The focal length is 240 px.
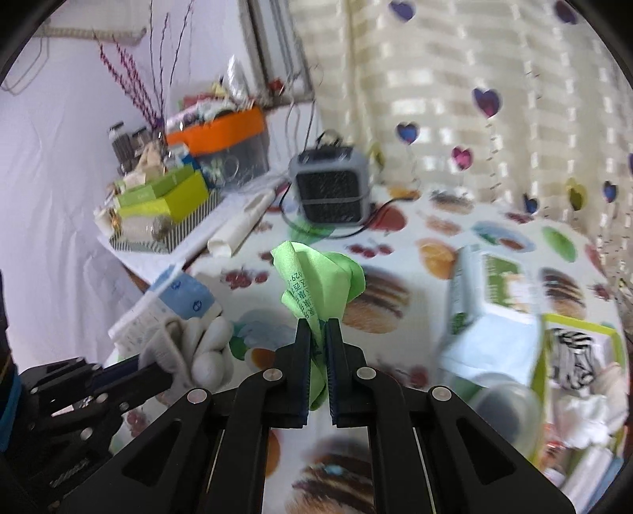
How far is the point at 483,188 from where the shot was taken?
42.5 cm

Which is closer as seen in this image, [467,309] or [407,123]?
[467,309]

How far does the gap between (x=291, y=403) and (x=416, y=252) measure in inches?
12.29

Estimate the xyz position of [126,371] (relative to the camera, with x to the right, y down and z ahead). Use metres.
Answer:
(-0.117, 0.065, 0.106)

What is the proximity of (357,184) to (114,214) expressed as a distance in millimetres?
751

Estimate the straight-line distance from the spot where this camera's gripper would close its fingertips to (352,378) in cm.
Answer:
5.4

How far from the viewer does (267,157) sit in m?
0.70

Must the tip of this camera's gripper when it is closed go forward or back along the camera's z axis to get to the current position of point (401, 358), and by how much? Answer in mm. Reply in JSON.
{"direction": "forward", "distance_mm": 91}

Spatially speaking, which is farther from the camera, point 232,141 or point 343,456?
point 232,141

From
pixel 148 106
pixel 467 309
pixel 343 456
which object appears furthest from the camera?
pixel 148 106

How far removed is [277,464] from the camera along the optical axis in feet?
0.52

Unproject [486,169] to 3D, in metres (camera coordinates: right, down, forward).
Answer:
(0.369, -0.207, 0.397)

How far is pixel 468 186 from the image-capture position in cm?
42.8

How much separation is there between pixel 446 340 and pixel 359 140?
45.3 centimetres

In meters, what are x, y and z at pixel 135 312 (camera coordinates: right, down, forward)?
(-0.209, 0.055, 0.223)

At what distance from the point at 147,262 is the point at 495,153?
31.40 inches

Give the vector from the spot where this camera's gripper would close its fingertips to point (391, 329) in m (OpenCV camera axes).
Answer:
(0.081, 0.033, 0.118)

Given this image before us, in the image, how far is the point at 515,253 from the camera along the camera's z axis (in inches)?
11.44

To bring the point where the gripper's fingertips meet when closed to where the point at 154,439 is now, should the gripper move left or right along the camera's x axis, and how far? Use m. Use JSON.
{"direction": "left", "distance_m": 0.044}

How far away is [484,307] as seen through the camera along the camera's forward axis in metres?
0.17

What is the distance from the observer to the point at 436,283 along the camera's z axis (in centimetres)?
28.1

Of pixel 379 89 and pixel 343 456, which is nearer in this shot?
pixel 343 456

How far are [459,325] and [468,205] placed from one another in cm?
32.8

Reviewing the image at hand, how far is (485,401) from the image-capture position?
0.12m

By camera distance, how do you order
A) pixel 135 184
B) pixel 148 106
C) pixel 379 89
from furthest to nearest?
pixel 148 106
pixel 135 184
pixel 379 89

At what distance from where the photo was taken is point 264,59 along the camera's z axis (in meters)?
0.50

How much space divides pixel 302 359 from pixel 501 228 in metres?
0.43
